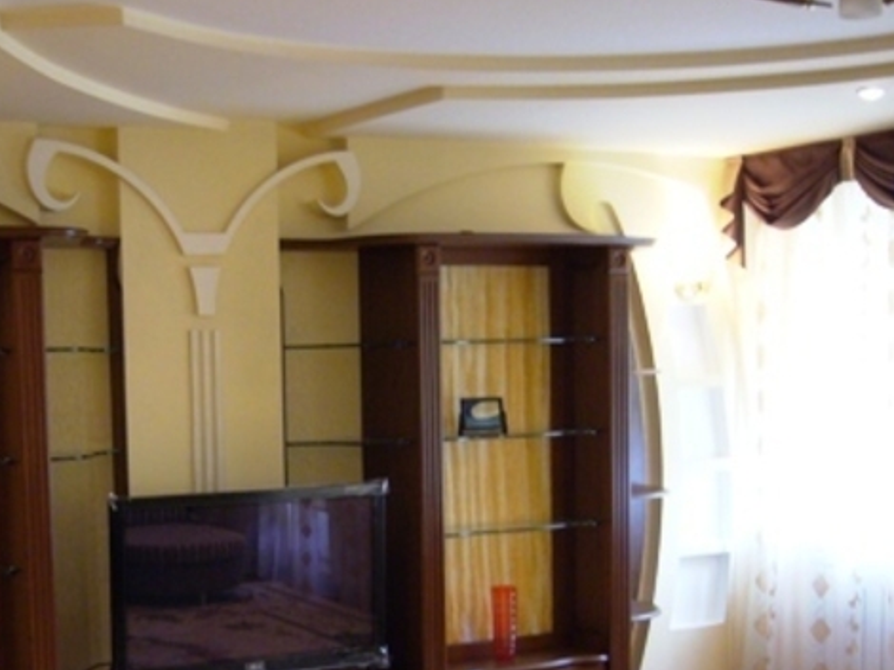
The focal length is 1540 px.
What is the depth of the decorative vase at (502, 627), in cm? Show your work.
Endpoints: (504, 583), (504, 661)
True size ≈ 30.3 cm
Size in pixels = 661 - 583 = 78 px
Depth = focal length * true size / size in pixels = 1540 * 30.3 / 78 = 598.2 cm
